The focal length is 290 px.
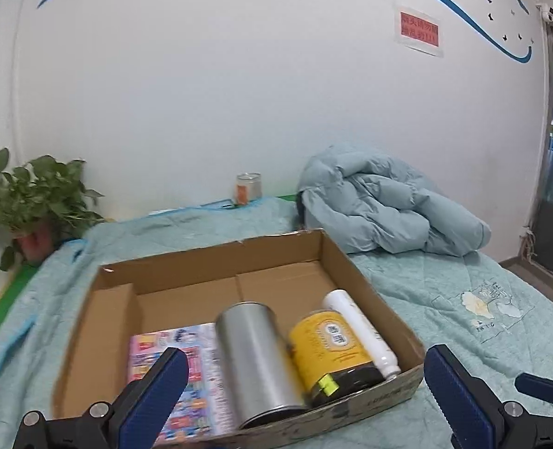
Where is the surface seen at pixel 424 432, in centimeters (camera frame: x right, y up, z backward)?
(17.3, -24.2, -23.7)

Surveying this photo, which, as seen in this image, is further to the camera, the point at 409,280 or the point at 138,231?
the point at 138,231

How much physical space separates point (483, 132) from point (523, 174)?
28.55 inches

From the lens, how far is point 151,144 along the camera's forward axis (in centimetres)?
90.2

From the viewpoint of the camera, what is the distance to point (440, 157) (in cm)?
127.7

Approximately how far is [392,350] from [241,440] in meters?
0.238

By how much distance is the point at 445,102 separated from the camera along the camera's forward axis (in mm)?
1163

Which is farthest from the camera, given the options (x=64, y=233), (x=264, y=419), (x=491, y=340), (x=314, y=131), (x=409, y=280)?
(x=314, y=131)

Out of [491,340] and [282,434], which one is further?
[491,340]

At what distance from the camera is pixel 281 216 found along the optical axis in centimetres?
87.4

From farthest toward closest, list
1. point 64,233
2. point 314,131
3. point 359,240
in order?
point 314,131 → point 64,233 → point 359,240

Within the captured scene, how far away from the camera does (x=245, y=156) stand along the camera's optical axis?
1022mm

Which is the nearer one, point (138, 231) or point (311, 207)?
point (311, 207)

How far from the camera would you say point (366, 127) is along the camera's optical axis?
43.70 inches

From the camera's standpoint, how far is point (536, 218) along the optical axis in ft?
5.625

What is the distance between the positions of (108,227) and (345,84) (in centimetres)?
99.9

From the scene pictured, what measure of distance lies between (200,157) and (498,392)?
103.3cm

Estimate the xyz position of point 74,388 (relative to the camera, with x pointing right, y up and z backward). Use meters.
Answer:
(-0.261, -0.187, -0.245)

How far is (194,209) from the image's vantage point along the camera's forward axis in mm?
923

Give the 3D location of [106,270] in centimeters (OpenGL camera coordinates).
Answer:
(-33.5, -7.7, -48.5)

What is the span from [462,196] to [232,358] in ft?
5.391

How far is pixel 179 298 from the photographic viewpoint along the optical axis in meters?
0.510

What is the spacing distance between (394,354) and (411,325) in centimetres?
7.5
